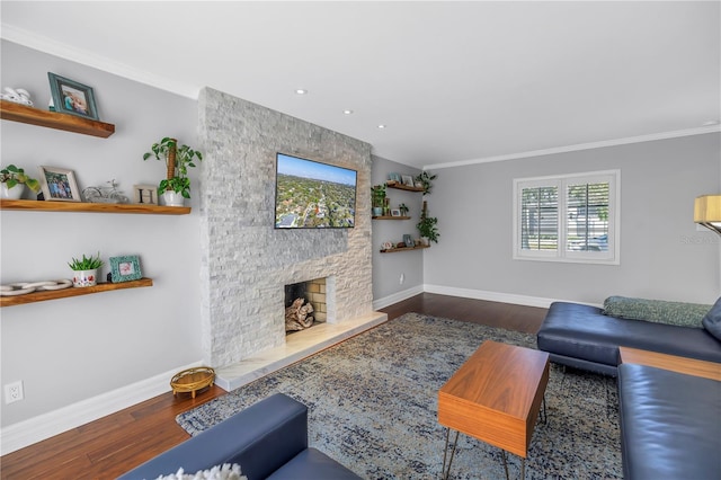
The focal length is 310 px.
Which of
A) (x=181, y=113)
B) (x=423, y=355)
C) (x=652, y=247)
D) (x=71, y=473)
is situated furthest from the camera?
(x=652, y=247)

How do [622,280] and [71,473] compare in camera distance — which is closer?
[71,473]

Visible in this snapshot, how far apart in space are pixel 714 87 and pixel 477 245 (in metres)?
3.36

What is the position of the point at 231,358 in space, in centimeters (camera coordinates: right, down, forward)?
(-118, 109, 287)

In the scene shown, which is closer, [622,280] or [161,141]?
[161,141]

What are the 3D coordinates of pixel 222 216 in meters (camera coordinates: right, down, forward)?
(-1.22, -0.20, 2.77)

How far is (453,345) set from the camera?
11.3 ft

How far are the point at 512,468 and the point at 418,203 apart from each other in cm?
478

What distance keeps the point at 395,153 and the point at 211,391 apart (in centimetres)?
405

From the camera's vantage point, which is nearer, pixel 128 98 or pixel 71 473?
pixel 71 473

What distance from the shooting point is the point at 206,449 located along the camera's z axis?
1.06 meters

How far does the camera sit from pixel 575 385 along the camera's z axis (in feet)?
8.44

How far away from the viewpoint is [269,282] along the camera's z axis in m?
3.17

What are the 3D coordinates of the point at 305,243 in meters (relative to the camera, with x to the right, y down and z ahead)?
(-0.62, 0.04, 3.55)

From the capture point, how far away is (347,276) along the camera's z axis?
417 centimetres

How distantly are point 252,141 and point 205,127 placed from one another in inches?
17.2

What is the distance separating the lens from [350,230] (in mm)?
4219

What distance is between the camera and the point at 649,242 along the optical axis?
4188mm

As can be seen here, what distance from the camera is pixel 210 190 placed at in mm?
2691

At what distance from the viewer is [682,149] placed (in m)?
3.97

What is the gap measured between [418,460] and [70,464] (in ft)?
6.54

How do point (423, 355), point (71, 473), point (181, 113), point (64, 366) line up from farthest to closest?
point (423, 355) → point (181, 113) → point (64, 366) → point (71, 473)

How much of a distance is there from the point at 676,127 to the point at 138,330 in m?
6.10
